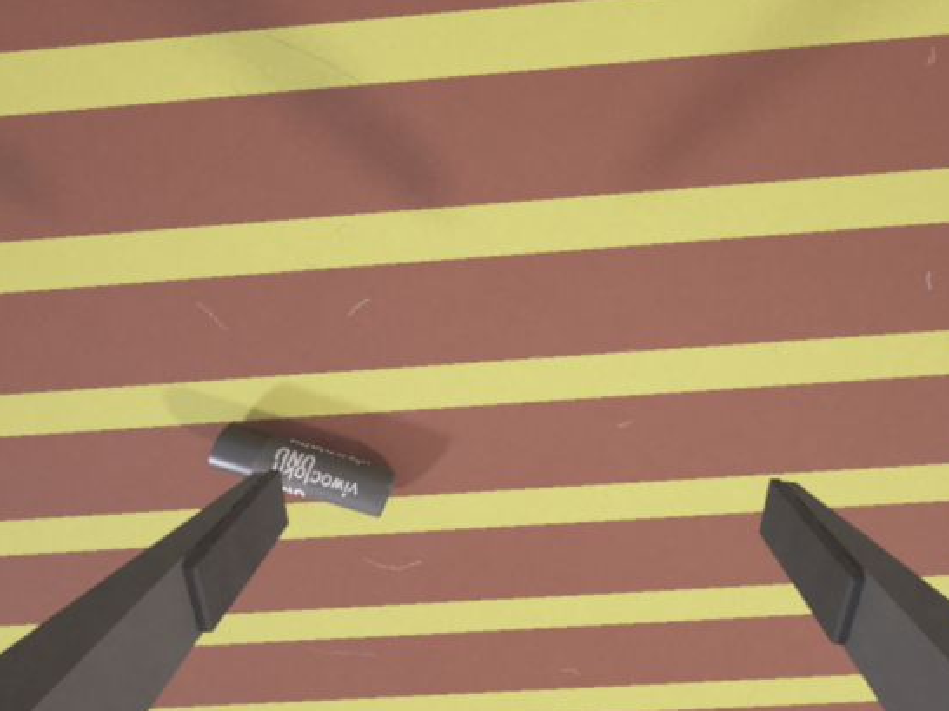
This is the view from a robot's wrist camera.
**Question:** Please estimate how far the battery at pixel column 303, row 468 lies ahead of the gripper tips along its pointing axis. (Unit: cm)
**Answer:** 4.3 centimeters

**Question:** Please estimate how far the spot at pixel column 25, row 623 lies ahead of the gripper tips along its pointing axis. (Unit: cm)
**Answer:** 5.5 centimeters

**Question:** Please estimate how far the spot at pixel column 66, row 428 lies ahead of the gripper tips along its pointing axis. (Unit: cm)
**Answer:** 5.5 centimeters

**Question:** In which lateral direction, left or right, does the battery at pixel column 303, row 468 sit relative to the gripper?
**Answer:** Left

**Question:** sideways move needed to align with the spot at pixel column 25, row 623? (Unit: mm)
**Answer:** 178 millimeters to the left

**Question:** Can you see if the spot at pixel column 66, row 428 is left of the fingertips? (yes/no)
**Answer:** Yes

